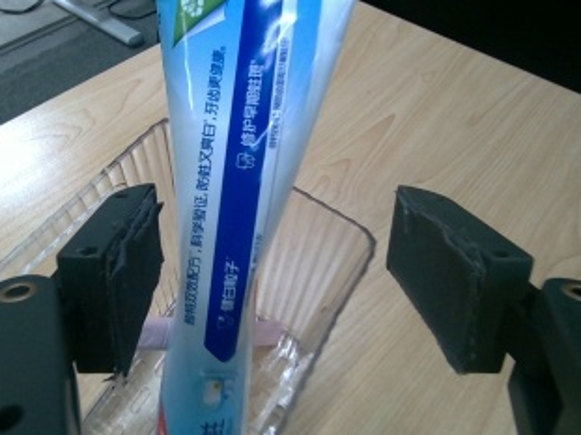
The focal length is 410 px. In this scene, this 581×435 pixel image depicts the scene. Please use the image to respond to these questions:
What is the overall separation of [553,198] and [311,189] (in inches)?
7.06

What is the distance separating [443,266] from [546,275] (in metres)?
0.229

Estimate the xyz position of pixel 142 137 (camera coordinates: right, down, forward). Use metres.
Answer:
(-0.054, -0.029, 0.143)

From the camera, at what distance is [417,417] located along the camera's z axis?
8.25 inches

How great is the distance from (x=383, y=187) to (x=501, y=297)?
226 mm

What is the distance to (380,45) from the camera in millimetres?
411

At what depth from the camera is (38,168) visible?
26.6cm

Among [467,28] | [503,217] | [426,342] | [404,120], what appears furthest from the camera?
[467,28]

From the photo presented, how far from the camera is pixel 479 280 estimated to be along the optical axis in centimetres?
7.7

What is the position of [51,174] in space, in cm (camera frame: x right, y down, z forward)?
(-16.6, -3.0, 26.5)

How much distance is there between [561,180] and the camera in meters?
0.328

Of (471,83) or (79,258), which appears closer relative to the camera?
(79,258)

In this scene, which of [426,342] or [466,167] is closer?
[426,342]

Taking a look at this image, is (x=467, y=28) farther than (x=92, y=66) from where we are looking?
No

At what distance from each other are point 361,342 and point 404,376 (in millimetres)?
27

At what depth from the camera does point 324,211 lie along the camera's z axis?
0.142 metres

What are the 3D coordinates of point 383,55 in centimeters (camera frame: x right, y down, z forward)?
(8.9, -15.7, 40.1)

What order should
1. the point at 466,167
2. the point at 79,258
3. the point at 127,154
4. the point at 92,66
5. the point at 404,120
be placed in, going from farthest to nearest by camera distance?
the point at 92,66 → the point at 404,120 → the point at 466,167 → the point at 127,154 → the point at 79,258

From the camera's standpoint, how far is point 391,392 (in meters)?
0.214

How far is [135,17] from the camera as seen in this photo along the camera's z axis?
4.809ft

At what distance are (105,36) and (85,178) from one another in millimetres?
1378

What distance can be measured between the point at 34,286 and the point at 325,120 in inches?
11.50

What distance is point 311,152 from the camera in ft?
1.020
